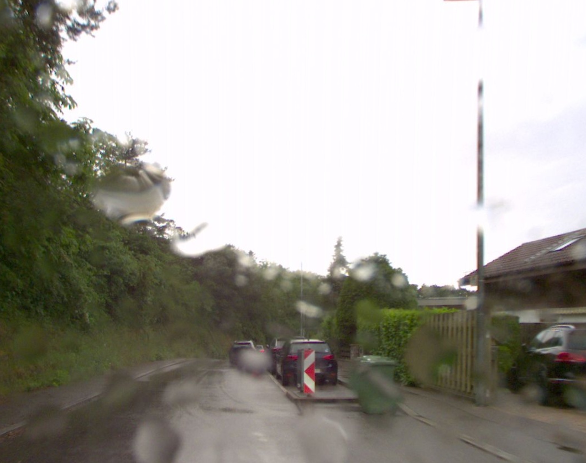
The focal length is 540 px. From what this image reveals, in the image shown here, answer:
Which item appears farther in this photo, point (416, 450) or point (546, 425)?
point (546, 425)

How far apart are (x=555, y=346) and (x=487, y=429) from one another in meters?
4.17

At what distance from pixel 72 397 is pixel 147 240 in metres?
30.8

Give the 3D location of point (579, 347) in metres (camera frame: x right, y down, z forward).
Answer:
(5.41, 2.30, 11.09)

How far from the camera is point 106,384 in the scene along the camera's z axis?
613 inches

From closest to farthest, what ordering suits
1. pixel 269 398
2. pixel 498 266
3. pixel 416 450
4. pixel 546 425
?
1. pixel 416 450
2. pixel 546 425
3. pixel 269 398
4. pixel 498 266

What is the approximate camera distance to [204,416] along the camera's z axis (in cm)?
969

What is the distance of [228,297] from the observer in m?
72.4

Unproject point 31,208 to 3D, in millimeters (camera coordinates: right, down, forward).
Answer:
(-3872, -362, 7625)

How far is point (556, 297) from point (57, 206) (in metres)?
21.0

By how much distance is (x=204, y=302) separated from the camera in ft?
203

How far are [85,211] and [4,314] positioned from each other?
24.0 ft

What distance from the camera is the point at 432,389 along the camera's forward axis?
13.4 metres

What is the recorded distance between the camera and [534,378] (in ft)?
40.8

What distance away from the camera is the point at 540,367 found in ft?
39.2

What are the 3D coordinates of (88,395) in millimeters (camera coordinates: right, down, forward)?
(-5253, 4074, 12607)

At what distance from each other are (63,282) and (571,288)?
1927cm

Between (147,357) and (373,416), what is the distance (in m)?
22.3

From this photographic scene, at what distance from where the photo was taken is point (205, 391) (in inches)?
571

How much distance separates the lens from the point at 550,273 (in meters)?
23.9

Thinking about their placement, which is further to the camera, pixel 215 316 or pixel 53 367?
pixel 215 316

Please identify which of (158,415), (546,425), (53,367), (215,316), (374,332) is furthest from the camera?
(215,316)

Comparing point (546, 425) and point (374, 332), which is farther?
point (374, 332)
